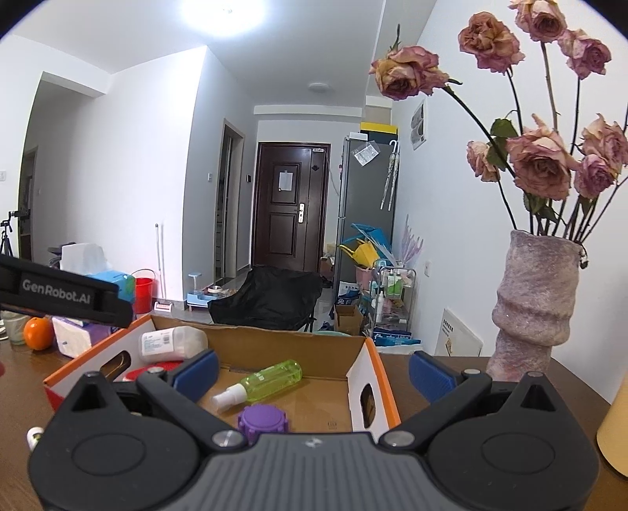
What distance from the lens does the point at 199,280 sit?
2.92 m

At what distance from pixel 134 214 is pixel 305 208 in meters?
2.65

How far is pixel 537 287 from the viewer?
0.30m

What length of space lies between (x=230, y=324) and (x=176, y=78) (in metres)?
2.53

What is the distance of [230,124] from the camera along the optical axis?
3176mm

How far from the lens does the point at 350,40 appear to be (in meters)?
2.02

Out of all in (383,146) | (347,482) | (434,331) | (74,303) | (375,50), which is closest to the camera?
(347,482)

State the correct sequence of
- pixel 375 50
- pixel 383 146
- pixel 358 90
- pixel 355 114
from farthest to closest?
pixel 355 114 → pixel 358 90 → pixel 383 146 → pixel 375 50

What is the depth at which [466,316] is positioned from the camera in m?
1.10

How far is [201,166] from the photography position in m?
2.66

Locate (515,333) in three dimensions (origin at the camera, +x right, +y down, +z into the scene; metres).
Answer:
(0.276, 0.068, 0.332)

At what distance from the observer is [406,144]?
2.31 m

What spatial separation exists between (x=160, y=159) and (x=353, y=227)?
78.61 inches

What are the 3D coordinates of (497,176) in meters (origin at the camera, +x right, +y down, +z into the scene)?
(0.277, -0.164, 0.361)

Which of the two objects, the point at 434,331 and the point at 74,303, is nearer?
the point at 74,303

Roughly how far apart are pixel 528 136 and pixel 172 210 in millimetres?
2772

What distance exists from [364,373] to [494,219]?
2.949 feet

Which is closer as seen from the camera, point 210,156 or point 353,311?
point 353,311

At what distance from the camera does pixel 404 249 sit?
2.28m

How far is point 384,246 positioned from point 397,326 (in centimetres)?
63.7

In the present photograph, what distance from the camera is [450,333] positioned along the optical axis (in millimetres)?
1216

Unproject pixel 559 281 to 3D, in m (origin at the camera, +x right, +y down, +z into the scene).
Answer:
(0.321, -0.003, 0.284)
